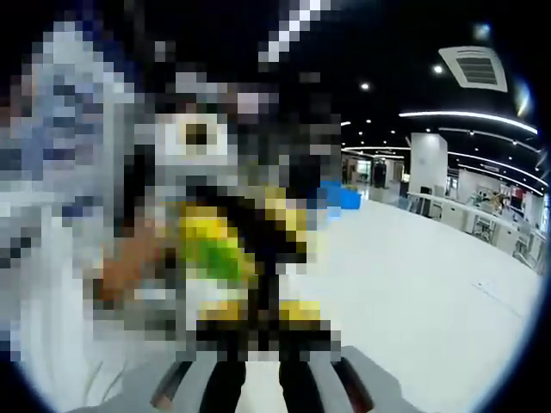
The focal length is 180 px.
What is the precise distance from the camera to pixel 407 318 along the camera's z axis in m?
0.19

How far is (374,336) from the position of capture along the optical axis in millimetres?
180

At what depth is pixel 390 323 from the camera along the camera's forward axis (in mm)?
196

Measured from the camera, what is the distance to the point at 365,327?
201mm

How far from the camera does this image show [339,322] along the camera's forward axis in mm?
220

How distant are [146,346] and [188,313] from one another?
3.38 inches

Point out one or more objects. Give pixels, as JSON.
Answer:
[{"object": "white pillar", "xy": [424, 163]}]

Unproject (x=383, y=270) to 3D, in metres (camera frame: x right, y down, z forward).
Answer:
(0.271, 0.130, 0.346)

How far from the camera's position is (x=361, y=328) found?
0.660 feet

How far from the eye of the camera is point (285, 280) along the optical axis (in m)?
0.33

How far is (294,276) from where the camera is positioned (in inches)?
13.68

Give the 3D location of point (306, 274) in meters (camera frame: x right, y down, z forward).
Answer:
(0.080, 0.123, 0.353)
